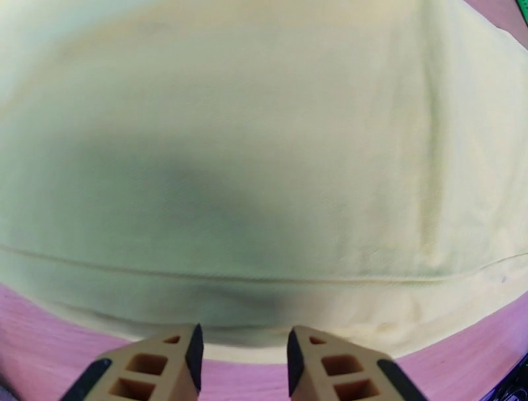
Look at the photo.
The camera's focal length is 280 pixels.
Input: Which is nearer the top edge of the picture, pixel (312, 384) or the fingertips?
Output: The fingertips
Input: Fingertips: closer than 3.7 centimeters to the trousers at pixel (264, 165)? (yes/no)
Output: No
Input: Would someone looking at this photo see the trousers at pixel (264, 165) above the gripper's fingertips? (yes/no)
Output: Yes
